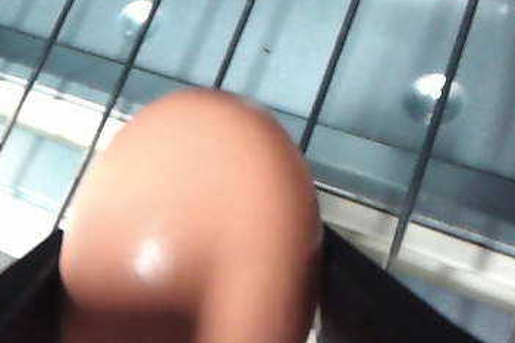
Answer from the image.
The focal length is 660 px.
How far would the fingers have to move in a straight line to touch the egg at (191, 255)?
0.035 meters
